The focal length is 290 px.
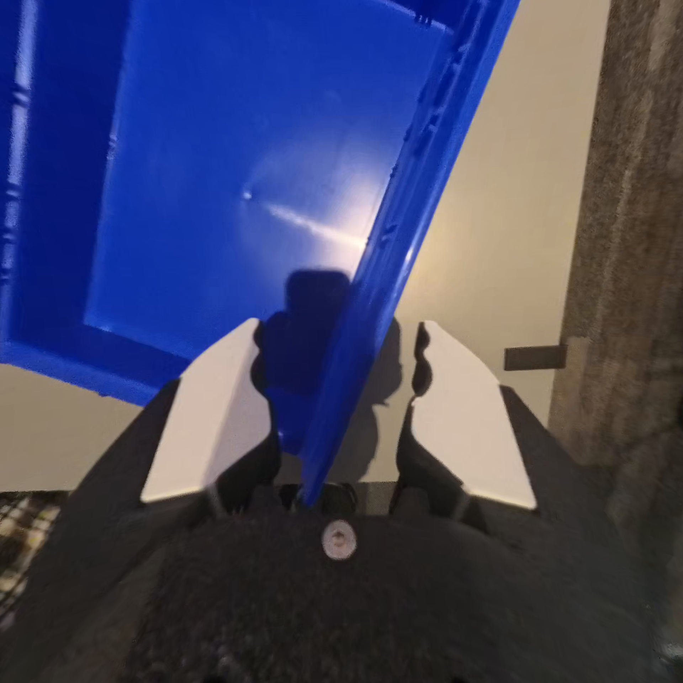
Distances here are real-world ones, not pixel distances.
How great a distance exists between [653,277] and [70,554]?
138.6 centimetres

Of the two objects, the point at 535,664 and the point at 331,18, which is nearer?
the point at 535,664

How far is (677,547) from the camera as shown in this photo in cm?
117.3

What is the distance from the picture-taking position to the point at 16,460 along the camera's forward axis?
0.25 m

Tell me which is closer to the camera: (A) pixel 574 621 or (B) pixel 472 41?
(A) pixel 574 621

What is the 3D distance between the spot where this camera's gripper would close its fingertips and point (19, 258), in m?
0.19

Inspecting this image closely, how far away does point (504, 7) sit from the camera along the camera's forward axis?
0.10 metres

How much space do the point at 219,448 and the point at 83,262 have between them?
21.8cm

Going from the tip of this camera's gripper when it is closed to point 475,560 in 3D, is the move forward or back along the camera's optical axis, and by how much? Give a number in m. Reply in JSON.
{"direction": "back", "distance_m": 0.097}

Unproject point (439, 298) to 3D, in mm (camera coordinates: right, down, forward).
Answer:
(73, -32, 215)

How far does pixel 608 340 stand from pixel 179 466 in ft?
4.30

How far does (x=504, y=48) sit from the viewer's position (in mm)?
177

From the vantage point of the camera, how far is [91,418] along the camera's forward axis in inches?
9.52

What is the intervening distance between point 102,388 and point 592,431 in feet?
4.67

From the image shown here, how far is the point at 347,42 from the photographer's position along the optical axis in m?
0.18

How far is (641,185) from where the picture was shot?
85.9cm

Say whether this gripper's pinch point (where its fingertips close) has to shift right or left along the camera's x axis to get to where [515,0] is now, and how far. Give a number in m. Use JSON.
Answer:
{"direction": "right", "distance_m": 0.058}

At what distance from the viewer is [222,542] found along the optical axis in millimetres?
49

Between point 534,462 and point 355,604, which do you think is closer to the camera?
point 355,604

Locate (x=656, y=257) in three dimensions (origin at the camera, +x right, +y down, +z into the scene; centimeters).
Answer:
(99.4, -26.7, 90.6)

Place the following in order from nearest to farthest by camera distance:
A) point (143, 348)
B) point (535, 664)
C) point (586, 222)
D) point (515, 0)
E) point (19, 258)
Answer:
point (535, 664)
point (515, 0)
point (19, 258)
point (143, 348)
point (586, 222)

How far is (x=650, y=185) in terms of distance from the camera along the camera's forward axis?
0.86m

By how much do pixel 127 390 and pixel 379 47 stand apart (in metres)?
0.27

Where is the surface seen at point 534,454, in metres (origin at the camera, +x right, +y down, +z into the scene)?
(0.046, 0.027, 0.068)

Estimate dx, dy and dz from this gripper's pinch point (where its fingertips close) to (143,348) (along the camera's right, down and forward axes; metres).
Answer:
(-0.150, 0.015, 0.073)

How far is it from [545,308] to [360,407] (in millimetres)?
160

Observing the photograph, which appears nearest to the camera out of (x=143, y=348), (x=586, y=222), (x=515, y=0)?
(x=515, y=0)
